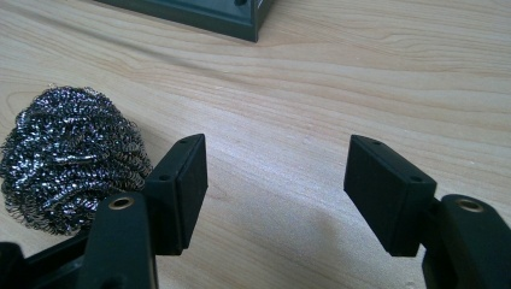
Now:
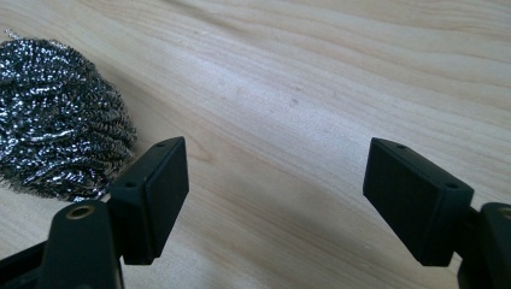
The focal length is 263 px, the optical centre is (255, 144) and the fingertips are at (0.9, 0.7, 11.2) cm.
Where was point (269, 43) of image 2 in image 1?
[277, 92]
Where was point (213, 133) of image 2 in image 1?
[227, 171]
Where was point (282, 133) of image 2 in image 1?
[294, 167]
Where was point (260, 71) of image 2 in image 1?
[271, 115]
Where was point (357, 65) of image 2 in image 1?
[362, 104]
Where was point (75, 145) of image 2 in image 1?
[95, 171]
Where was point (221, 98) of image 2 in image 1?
[234, 139]
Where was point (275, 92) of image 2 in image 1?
[286, 131]
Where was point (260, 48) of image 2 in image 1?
[270, 97]
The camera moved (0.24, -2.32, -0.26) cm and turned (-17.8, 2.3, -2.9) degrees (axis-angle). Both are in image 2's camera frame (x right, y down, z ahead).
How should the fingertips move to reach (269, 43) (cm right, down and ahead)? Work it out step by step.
Match in image 1: (277, 92)
Lens distortion: small
With the camera's turn undone = (277, 92) rotated by (17.8, -2.3, 2.9) degrees = (273, 0)
Disparity in y = 0 - 43 = -43 px
Pixels from centre = 0 - 144 = -144 px
Depth = (focal length * move down - pixels from centre * move ahead) / disparity = (263 * (-2.32) - (-144) * (-0.26)) / (-43) = (-610.16 - 37.44) / (-43) = -647.6 / (-43) = 15.1 cm
Right of the camera = (x - centre x) * depth / focal length = (269 - 255) * 15.1 / 263 = 0.8 cm
Down from the camera = (y - centre y) * depth / focal length = (43 - 144) * 15.1 / 263 = -5.8 cm
Offset = (right, down, depth) - fingertips = (0.8, -5.8, 15.1) - (0.9, 0.7, 11.2) = (-0.1, -6.5, 3.9) cm
Between the fingers? no
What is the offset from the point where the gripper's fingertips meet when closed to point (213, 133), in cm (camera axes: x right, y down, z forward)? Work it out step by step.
Match in image 1: (227, 171)
Lens distortion: small
With the camera's turn undone = (227, 171) rotated by (17.8, -2.3, 2.9) degrees = (216, 87)
Disparity in y = 87 - 133 = -46 px
Pixels from centre = 87 - 144 = -57 px
Depth = (focal length * move down - pixels from centre * move ahead) / disparity = (263 * (-2.32) - (-57) * (-0.26)) / (-46) = (-610.16 - 14.82) / (-46) = -624.98 / (-46) = 13.6 cm
Right of the camera = (x - centre x) * depth / focal length = (213 - 255) * 13.6 / 263 = -2.2 cm
Down from the camera = (y - centre y) * depth / focal length = (133 - 144) * 13.6 / 263 = -0.6 cm
Offset = (right, down, depth) - fingertips = (-2.2, -0.6, 13.6) - (0.9, 0.7, 11.2) = (-3.1, -1.3, 2.4) cm
Between the fingers? no
